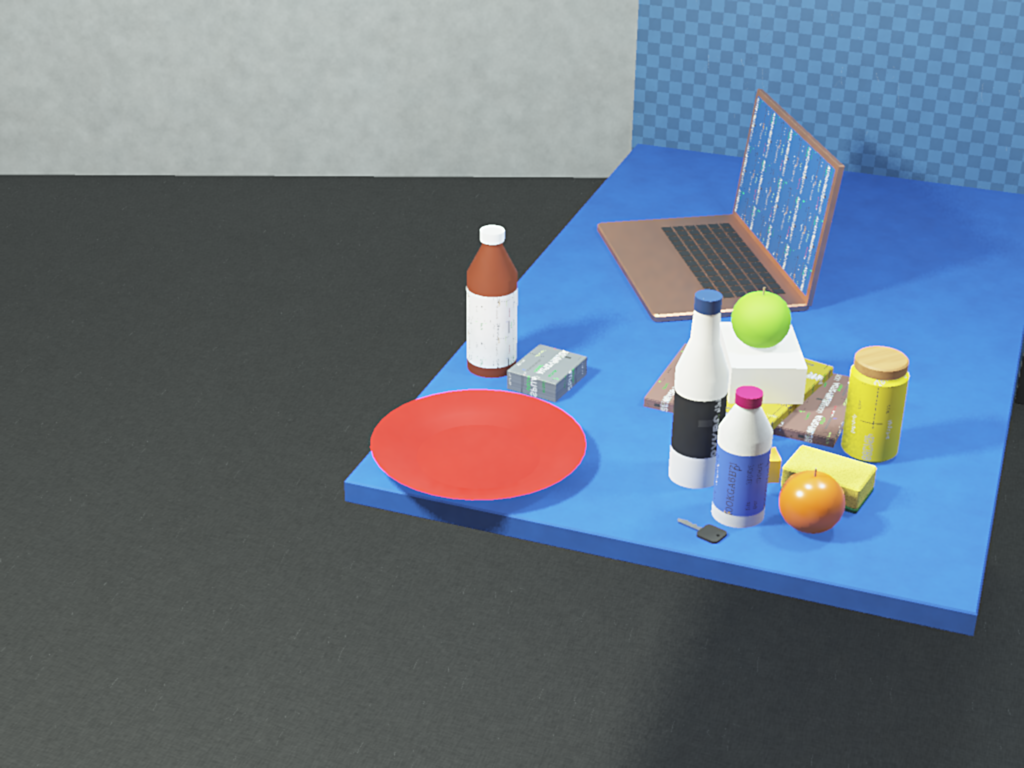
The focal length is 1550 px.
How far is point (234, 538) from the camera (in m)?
3.00
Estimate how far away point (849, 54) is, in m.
2.59
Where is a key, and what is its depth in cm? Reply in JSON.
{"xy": [706, 531], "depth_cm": 169.5}
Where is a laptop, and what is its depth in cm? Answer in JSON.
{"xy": [746, 238], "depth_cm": 238.9}
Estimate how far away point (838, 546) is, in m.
1.68
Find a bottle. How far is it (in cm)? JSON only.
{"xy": [699, 397], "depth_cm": 172.1}
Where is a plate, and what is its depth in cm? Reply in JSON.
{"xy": [478, 444], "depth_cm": 185.2}
